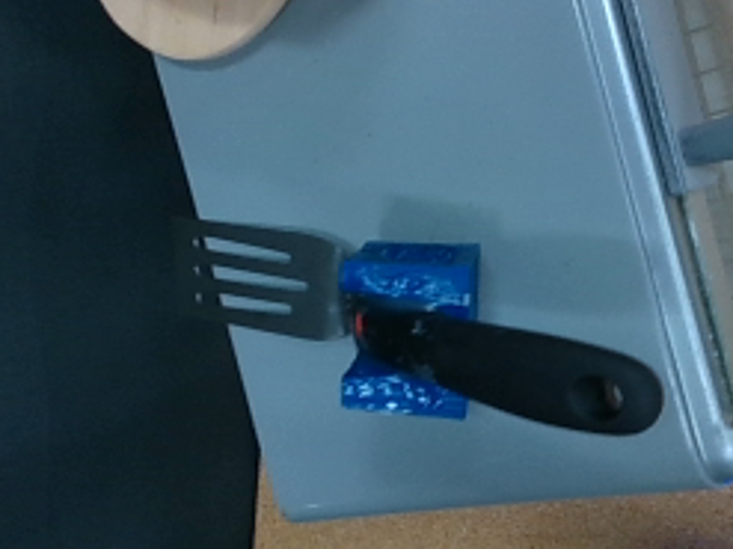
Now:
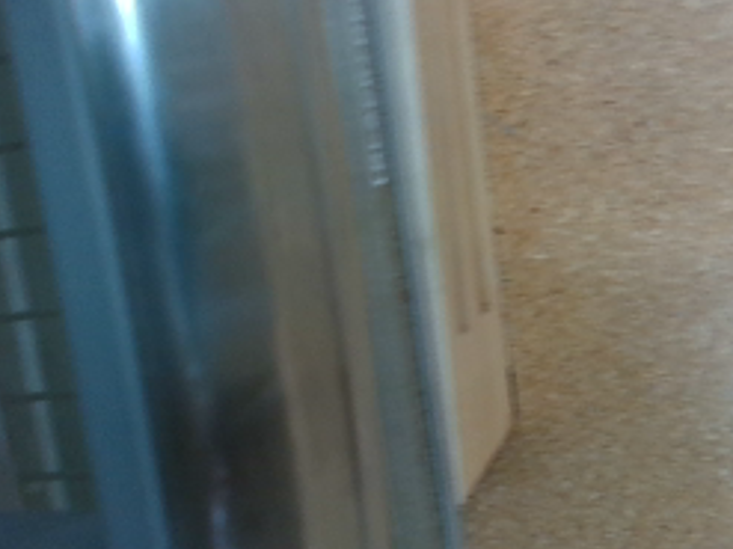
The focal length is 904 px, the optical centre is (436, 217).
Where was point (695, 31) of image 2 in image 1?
out of view
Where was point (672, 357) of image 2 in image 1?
out of view
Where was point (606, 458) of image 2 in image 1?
out of view
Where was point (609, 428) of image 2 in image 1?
out of view
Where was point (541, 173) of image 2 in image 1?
out of view
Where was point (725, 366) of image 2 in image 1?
out of view
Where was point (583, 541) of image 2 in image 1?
out of view
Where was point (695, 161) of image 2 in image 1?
out of view
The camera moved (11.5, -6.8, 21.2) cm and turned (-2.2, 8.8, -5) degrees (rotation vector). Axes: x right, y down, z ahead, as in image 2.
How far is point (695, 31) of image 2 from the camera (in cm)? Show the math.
In image 1: out of view, so can't triangulate
Depth by eye ≈ 27.6 cm
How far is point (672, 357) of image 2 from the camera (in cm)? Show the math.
In image 1: out of view, so can't triangulate
Depth by eye ≈ 29.2 cm
